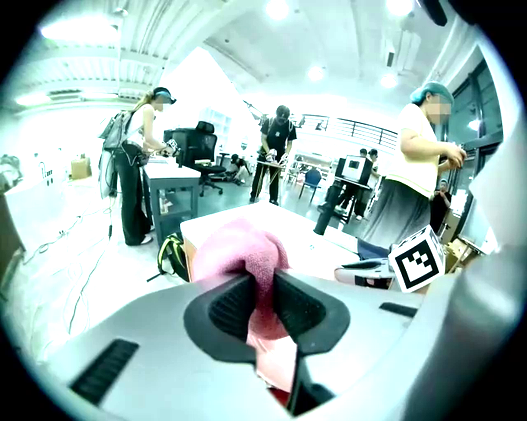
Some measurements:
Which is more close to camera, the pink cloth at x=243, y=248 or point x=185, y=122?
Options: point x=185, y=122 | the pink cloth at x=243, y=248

the pink cloth at x=243, y=248

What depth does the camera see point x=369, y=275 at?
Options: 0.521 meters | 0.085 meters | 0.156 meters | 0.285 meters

0.156 meters

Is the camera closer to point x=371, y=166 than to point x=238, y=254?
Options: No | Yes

No

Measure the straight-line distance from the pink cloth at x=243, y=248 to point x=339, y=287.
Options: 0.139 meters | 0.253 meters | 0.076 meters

0.076 meters

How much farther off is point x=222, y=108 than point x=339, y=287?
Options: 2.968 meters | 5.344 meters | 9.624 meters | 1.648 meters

2.968 meters

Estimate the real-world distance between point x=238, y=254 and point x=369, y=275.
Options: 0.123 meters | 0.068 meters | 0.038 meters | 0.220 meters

0.220 meters

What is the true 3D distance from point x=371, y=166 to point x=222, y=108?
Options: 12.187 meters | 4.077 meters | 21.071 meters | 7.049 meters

4.077 meters

